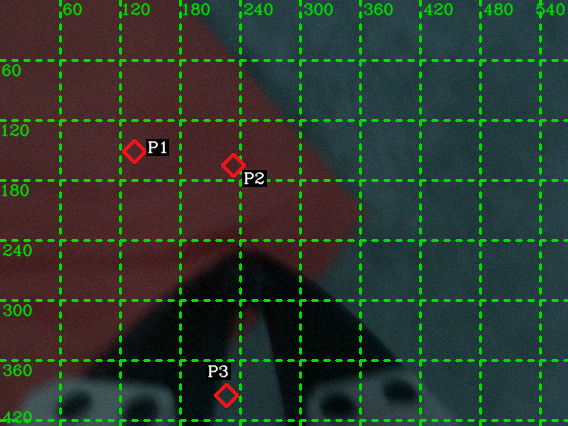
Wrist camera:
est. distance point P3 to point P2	9.1 centimeters
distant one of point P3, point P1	point P3
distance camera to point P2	13.3 centimeters
